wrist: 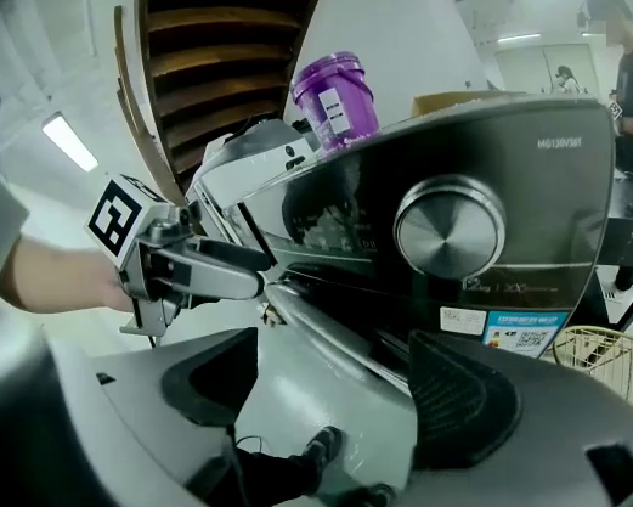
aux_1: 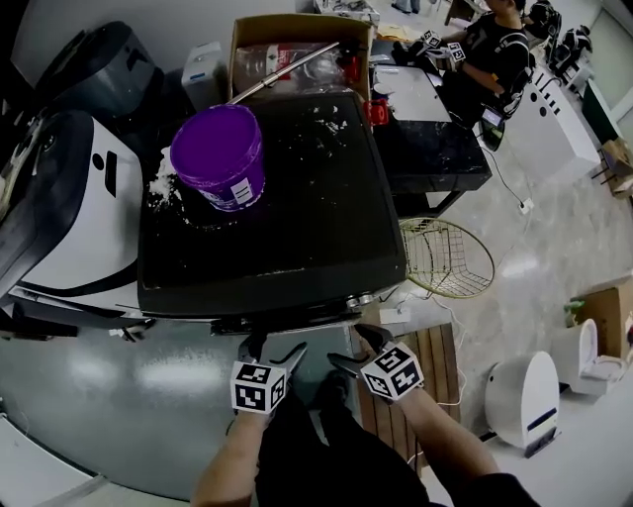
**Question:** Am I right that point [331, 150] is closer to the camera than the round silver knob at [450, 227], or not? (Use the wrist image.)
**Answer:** No.

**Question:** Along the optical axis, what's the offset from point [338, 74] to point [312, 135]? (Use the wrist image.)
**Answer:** Approximately 0.799m.

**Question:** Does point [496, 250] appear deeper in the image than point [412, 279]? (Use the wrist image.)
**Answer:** No.

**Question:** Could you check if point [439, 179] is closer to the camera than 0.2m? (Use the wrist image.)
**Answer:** Yes.

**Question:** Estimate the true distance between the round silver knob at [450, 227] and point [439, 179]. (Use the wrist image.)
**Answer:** 0.027m

